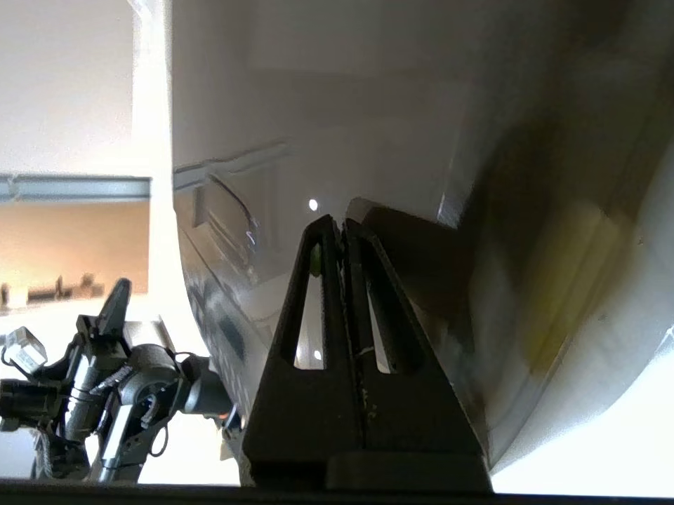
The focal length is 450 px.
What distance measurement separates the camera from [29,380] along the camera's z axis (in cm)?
51.9

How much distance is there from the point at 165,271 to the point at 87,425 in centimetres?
48.6

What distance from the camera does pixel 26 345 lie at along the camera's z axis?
0.512 meters

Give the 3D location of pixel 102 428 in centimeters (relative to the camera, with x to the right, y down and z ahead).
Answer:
(-29.7, 22.3, 54.6)

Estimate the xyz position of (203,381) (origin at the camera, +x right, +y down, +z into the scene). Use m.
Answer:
(-0.180, 0.175, 0.596)

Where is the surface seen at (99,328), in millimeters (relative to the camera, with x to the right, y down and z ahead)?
(-295, 94, 535)

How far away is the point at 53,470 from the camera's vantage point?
51.7 cm

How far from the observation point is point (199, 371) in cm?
59.2

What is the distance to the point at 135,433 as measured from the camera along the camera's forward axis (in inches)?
21.97

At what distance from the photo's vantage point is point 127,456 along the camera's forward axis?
557 millimetres

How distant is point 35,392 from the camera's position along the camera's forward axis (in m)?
0.515

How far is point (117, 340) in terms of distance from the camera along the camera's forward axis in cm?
54.2

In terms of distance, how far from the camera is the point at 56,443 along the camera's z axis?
0.526 m
